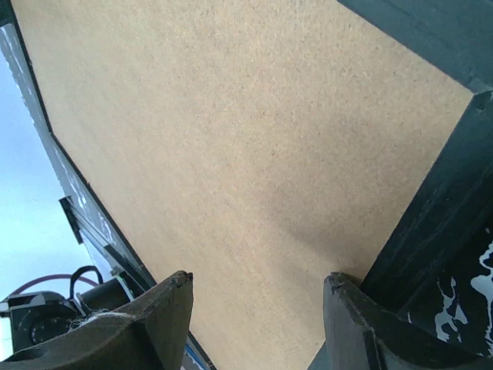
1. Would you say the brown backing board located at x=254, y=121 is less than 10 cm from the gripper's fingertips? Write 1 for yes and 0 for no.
1
